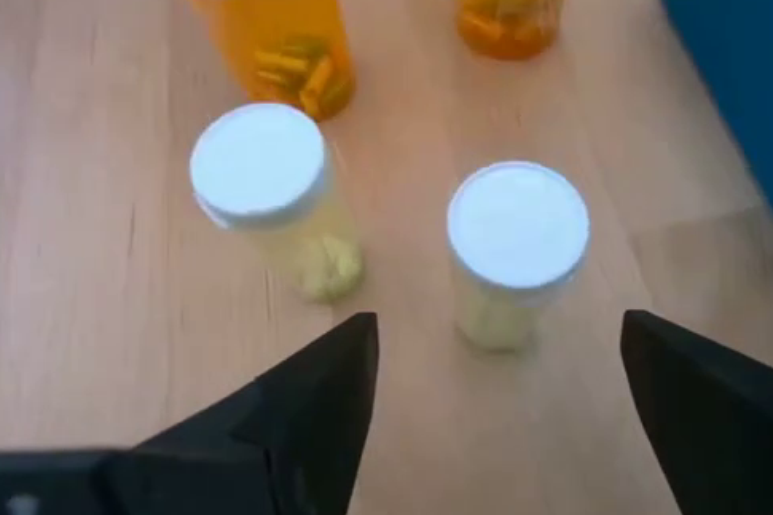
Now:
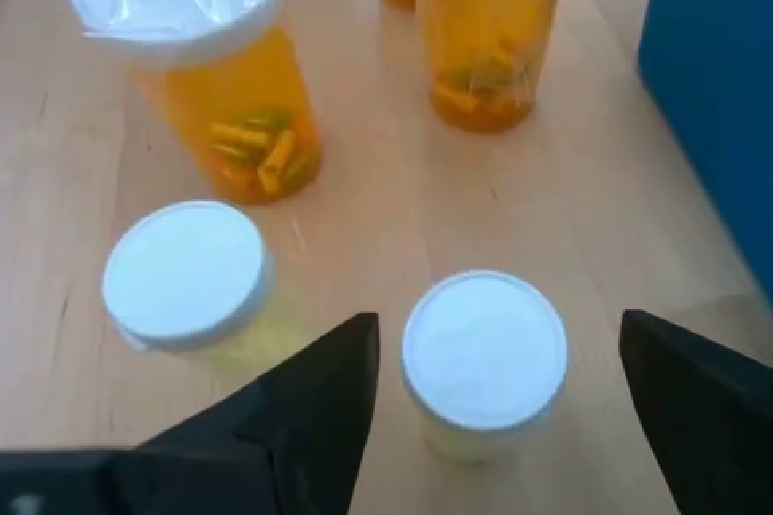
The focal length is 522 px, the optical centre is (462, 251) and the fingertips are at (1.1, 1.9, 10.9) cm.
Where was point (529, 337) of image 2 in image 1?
[555, 215]
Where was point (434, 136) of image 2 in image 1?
[461, 63]
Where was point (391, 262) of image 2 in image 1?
[423, 180]
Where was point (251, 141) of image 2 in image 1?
[291, 67]
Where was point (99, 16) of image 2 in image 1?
out of view
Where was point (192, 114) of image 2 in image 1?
[241, 36]
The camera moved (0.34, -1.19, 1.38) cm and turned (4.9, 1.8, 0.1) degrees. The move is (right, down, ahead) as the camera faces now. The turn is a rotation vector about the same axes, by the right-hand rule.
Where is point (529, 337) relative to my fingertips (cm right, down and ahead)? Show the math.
In image 1: (555, 215)
Lens distortion: small
Corrected for the turn = (555, 215) rotated by (-4.9, -1.8, -0.1) degrees = (538, 260)
Disparity in y = 260 - 337 = -77 px
Pixels from centre = 260 - 251 = 9 px
Depth = (focal length * move down - pixels from centre * move ahead) / disparity = (522 * (-1.19) - 9 * 1.38) / (-77) = (-621.18 - 12.42) / (-77) = -633.6 / (-77) = 8.2 cm
Right of the camera = (x - centre x) * depth / focal length = (529 - 462) * 8.2 / 522 = 1.1 cm
Down from the camera = (y - centre y) * depth / focal length = (337 - 251) * 8.2 / 522 = 1.4 cm
Offset = (right, down, depth) - fingertips = (1.1, 1.4, 8.2) - (1.1, 1.9, 10.9) = (0.0, -0.5, -2.7) cm
If I closed now, would that point be between the fingertips? maybe
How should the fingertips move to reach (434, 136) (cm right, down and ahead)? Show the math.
In image 1: (461, 63)
Lens distortion: small
Corrected for the turn = (461, 63) rotated by (-4.9, -1.8, -0.1) degrees = (445, 112)
Disparity in y = 112 - 136 = -24 px
Pixels from centre = 112 - 251 = -139 px
Depth = (focal length * move down - pixels from centre * move ahead) / disparity = (522 * (-1.19) - (-139) * 1.38) / (-24) = (-621.18 - (-191.82)) / (-24) = -429.36 / (-24) = 17.9 cm
Right of the camera = (x - centre x) * depth / focal length = (434 - 462) * 17.9 / 522 = -1.0 cm
Down from the camera = (y - centre y) * depth / focal length = (136 - 251) * 17.9 / 522 = -3.9 cm
Offset = (right, down, depth) - fingertips = (-1.0, -3.9, 17.9) - (1.1, 1.9, 10.9) = (-2.1, -5.8, 7.0) cm
If I closed now, would that point be between the fingertips? no
